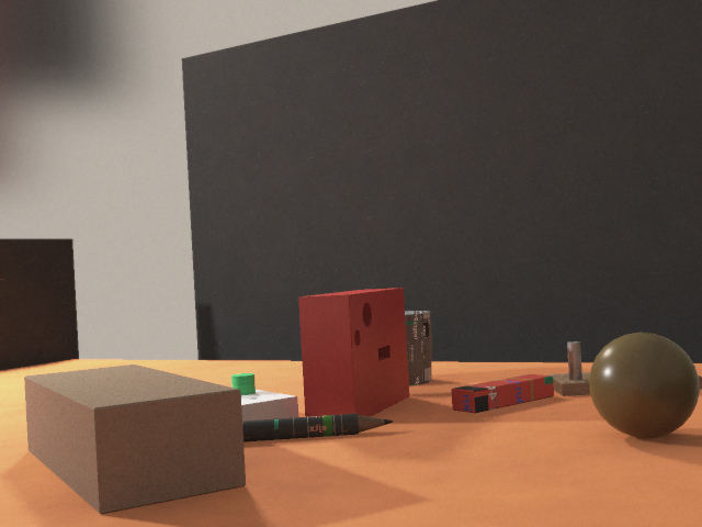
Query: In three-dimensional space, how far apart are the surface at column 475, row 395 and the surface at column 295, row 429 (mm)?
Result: 129mm
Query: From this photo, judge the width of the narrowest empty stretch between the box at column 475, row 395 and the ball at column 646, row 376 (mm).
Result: 100mm
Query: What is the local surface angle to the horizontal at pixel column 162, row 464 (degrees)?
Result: 90°
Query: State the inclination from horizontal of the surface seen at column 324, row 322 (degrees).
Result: 90°
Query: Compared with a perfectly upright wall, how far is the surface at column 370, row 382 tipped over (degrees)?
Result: 0°
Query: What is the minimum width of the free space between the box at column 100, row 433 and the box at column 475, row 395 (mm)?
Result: 192mm
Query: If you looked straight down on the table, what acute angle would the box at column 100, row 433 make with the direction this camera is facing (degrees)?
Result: 31°
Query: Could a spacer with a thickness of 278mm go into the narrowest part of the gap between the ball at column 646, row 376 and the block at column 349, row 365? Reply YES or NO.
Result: NO
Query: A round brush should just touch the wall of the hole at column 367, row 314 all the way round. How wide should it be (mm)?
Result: 17mm
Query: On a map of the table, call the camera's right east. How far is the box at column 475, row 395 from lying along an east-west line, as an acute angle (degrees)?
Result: 38°
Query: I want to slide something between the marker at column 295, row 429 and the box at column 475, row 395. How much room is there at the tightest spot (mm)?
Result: 73mm
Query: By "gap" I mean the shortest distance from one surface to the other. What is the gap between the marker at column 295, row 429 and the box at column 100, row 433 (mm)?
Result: 16mm
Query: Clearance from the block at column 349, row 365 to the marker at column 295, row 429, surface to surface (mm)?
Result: 26mm
